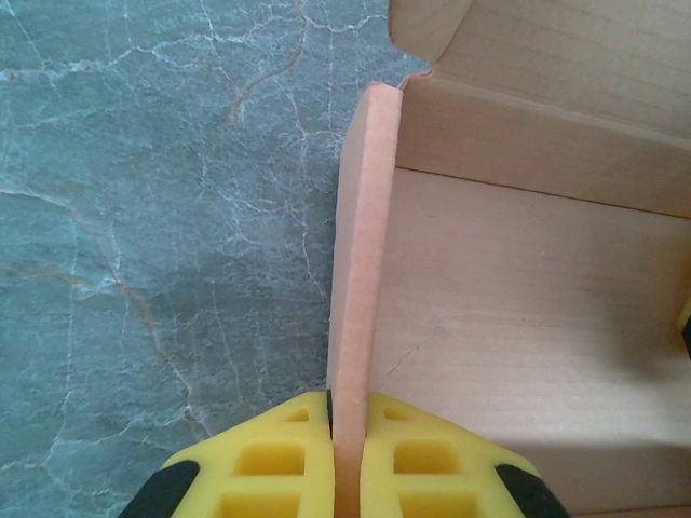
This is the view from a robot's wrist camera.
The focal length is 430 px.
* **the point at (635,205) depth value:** 14.5 cm
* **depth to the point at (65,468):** 9.5 cm
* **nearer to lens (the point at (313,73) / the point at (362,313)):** the point at (362,313)
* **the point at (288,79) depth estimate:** 11.8 cm
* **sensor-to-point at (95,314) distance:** 10.0 cm
